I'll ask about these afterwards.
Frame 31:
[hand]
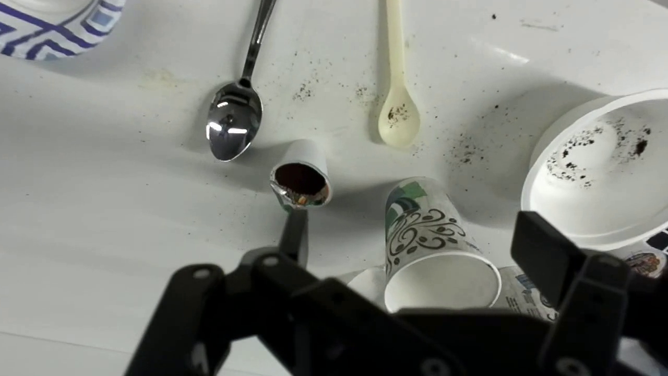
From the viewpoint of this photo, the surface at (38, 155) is 0.34 m away.
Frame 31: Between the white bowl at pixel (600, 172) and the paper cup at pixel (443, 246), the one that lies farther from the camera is the white bowl.
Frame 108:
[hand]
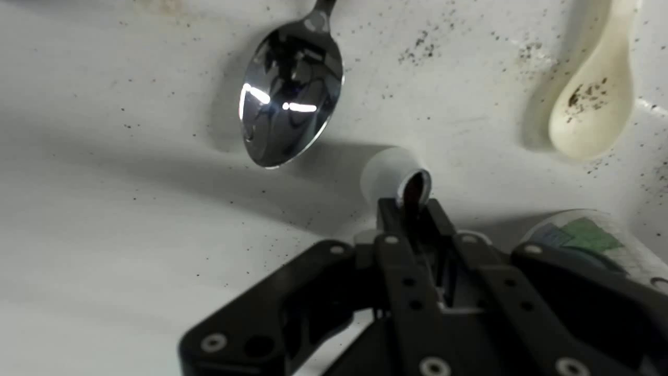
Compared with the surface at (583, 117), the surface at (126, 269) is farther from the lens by 0.08 m.
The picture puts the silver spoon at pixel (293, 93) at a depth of 0.15 m.
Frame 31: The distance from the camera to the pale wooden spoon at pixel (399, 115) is 0.32 m.
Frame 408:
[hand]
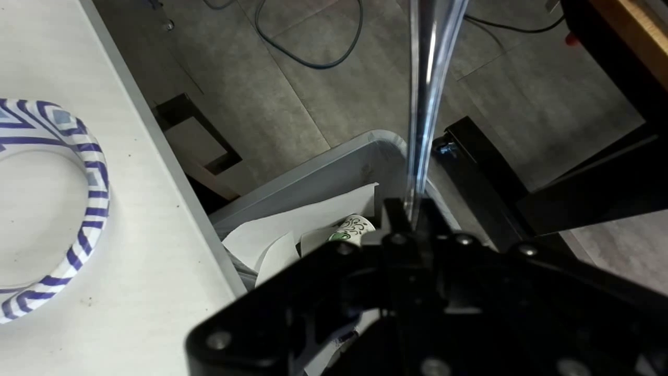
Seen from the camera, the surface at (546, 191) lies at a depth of 0.83 m.
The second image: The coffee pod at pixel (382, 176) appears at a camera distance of 0.18 m.
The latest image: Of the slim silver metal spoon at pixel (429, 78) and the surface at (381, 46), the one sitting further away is the surface at (381, 46).
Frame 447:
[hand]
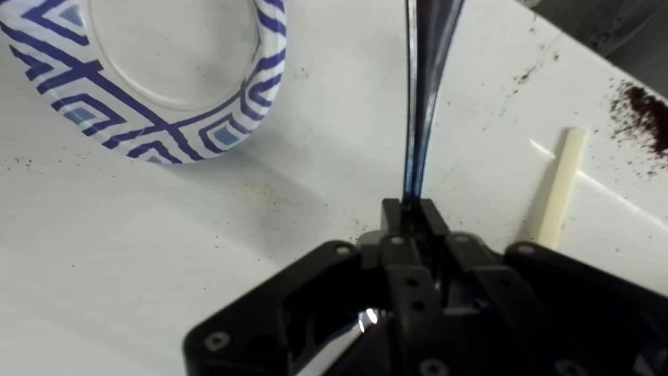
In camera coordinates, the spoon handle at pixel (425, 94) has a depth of 0.14 m.
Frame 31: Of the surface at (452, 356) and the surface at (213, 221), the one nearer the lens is the surface at (452, 356).
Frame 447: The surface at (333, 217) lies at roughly 0.26 m from the camera.
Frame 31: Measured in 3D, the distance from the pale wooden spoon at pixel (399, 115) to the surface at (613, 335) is 0.26 m.
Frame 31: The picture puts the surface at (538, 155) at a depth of 0.30 m.
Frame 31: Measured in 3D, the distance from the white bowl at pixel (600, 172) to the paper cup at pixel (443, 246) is 0.19 m.
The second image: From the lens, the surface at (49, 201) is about 0.23 m away.
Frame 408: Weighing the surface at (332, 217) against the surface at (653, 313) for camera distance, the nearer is the surface at (653, 313).
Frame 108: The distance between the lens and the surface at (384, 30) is 0.16 m.
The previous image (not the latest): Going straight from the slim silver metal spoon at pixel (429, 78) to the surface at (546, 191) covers 0.82 m.
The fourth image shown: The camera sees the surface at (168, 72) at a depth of 0.23 m.
